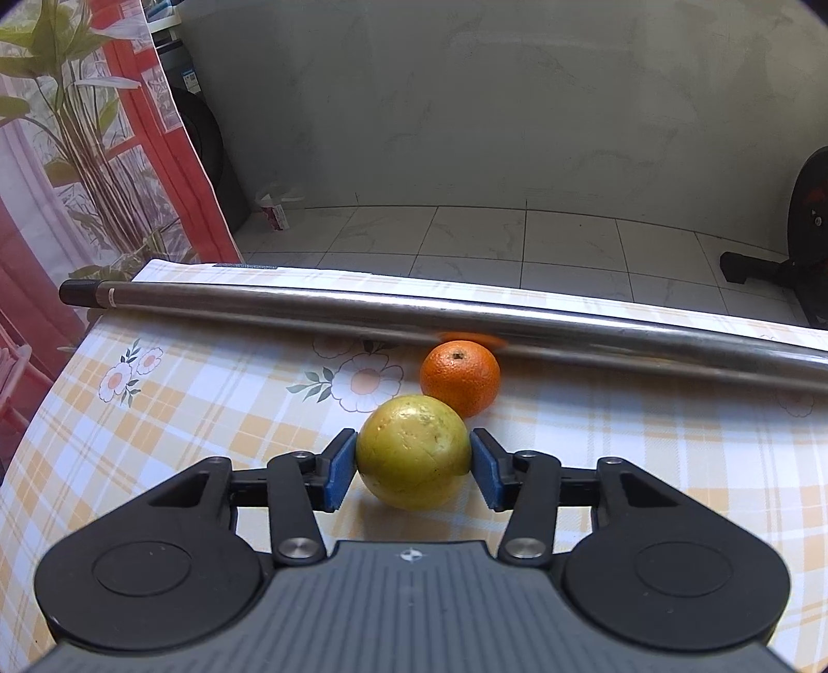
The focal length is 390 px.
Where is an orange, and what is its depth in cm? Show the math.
Location: (461, 372)
Opposite edges: (428, 354), (495, 396)
Size in the image = √((495 − 428)² + (396 − 354)²) = 79 px
Actual size ≈ 3.6 cm
Depth = focal length × actual size ÷ size in the image = 390 × 3.6 ÷ 79 = 17.8 cm
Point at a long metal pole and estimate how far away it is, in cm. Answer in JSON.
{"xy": [567, 337], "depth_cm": 18.4}
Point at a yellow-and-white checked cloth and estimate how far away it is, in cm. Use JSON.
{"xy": [153, 396], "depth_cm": 22.5}
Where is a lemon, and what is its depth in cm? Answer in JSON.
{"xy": [412, 444], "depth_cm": 12.1}
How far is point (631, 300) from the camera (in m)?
0.868
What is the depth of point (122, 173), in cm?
50.4
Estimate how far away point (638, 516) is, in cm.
5.9
